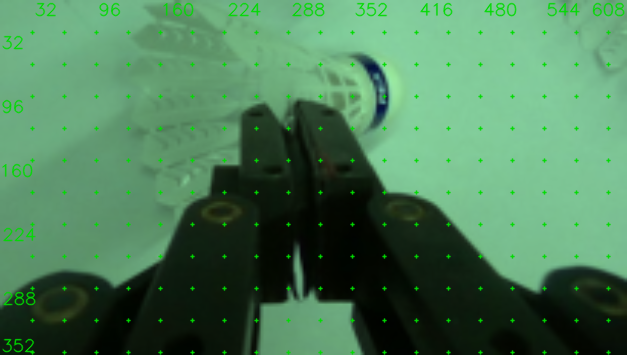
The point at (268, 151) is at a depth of 3.7 inches.
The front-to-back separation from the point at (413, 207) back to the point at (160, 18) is 2.1 inches.
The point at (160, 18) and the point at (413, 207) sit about 3.9 inches from each other.
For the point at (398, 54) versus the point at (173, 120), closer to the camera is the point at (173, 120).
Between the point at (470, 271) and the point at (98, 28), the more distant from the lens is the point at (98, 28).
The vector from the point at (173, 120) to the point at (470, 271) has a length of 3.8 inches.
